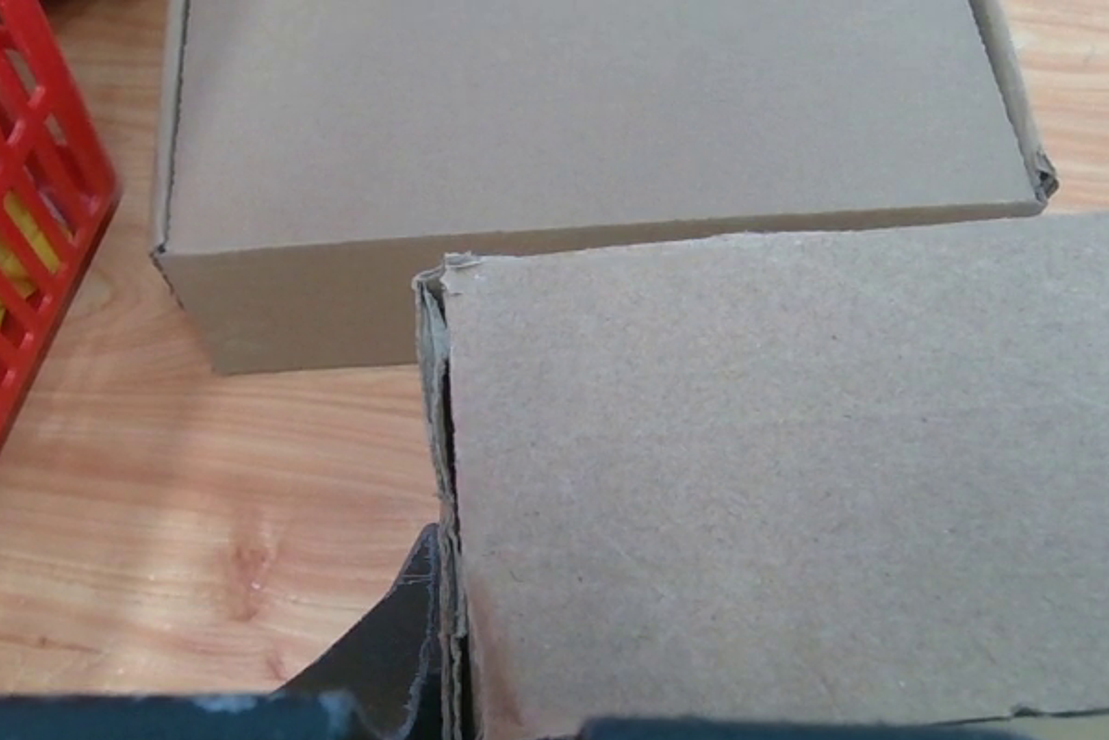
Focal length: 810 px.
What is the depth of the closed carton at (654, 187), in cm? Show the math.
Actual size ≈ 26.3 cm
Edges: (156, 187), (1056, 187)
Size in the image = 1056 - 156 = 900 px
Distance = focal length * actual size / size in the image = 810 * 26.3 / 900 = 23.7 cm
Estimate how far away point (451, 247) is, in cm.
23.5
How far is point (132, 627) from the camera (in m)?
0.257
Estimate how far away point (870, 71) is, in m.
0.244
